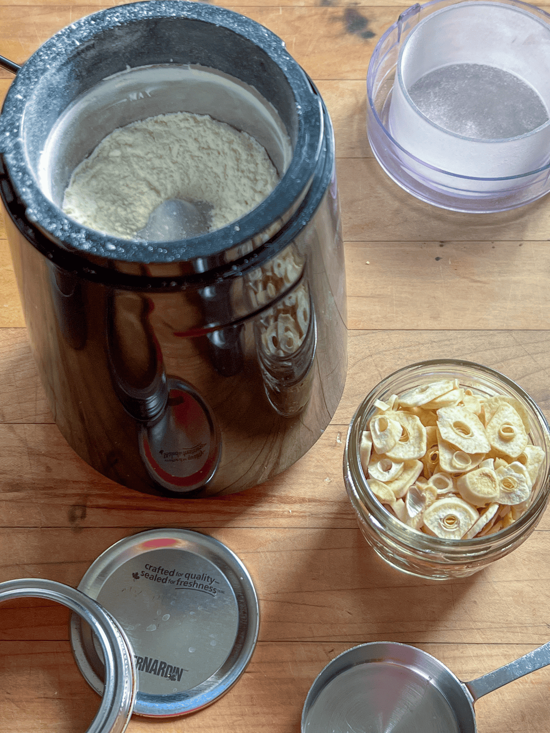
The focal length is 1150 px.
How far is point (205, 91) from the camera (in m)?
0.39
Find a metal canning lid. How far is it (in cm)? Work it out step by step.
Location: (174, 618)
Edges: (143, 533), (205, 706)
Span in the image = sqrt((205 - 143)^2 + (706 - 533)^2) = 184 px
Actual span: about 6.6 cm
Distance = focal length * actual span / span in the image = 1150 * 6.6 / 184 = 41.2 cm
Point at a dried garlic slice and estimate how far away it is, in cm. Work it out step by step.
Location: (425, 393)
Edges: (399, 403), (453, 383)
Span in the image = sqrt((453 - 399)^2 + (403 - 383)^2) = 58 px
Actual span: about 2.1 cm
Distance = focal length * actual span / span in the image = 1150 * 2.1 / 58 = 41.6 cm
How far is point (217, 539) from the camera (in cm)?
42.8
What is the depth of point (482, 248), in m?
0.47
